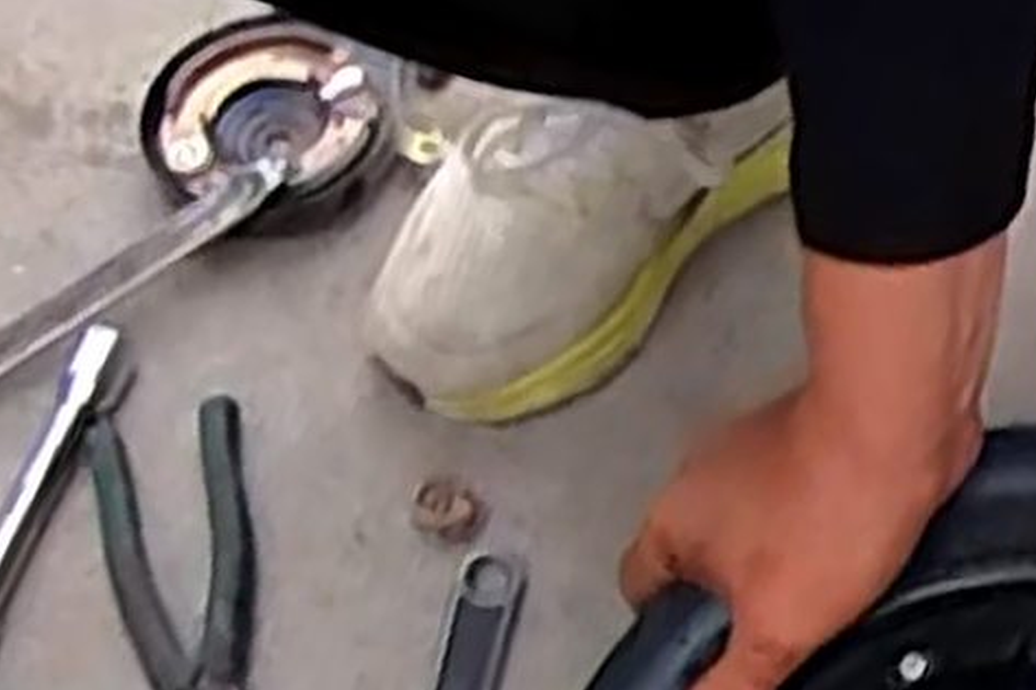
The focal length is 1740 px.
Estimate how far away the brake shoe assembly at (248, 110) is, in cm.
76.9
